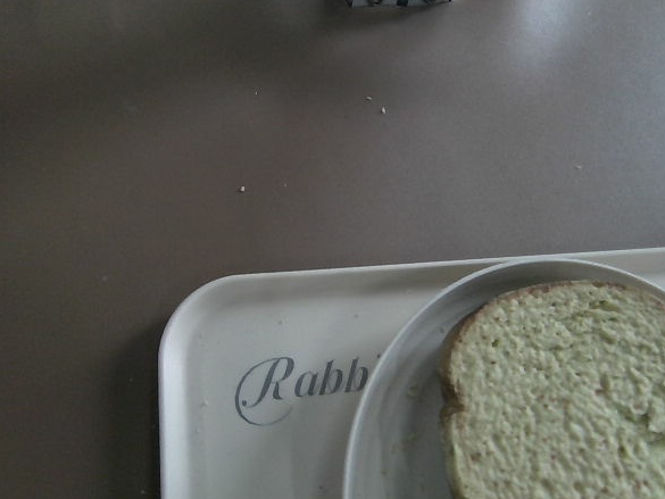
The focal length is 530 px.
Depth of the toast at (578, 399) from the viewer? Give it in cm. ~21 cm.
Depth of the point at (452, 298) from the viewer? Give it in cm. ~26 cm.
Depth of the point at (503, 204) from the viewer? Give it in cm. ~29 cm.
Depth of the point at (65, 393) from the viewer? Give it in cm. ~22 cm.
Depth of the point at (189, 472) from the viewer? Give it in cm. ~22 cm.
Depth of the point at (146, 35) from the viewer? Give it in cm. ~29 cm.
